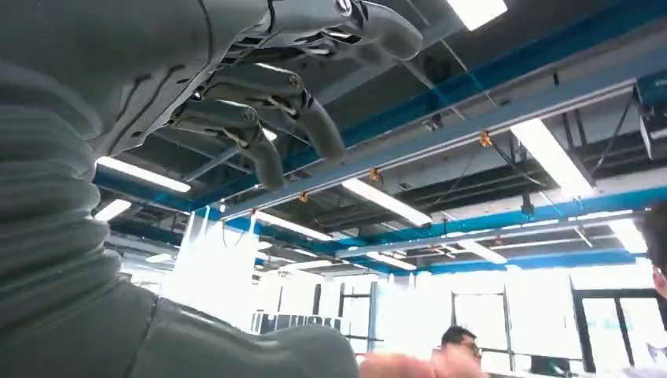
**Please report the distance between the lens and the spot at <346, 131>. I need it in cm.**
The camera is 338.4 cm from the spot at <346, 131>.

